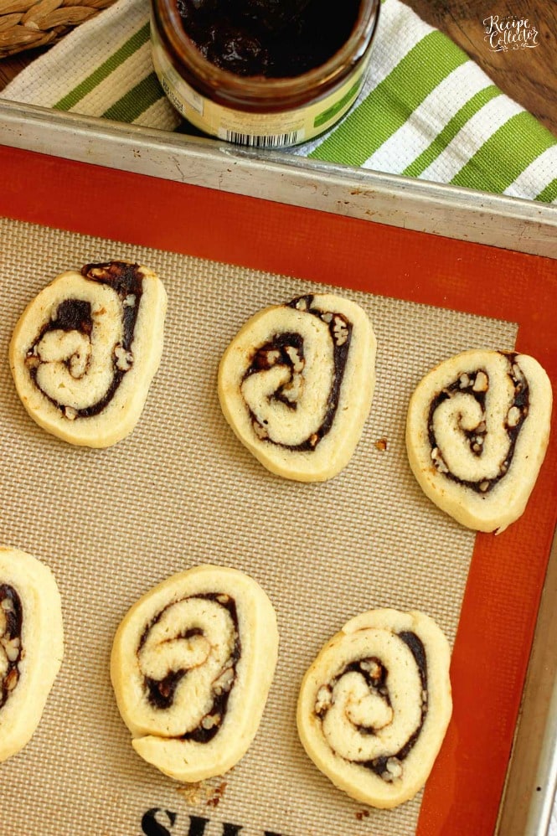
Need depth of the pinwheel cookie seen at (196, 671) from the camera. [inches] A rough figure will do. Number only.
17
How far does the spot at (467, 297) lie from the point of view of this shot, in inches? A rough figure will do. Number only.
18
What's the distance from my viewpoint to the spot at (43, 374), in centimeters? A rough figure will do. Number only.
45
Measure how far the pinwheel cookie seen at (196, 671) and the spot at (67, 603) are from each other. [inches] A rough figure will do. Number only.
2
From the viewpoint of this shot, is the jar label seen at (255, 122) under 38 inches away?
yes
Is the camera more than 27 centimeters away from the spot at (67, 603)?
yes
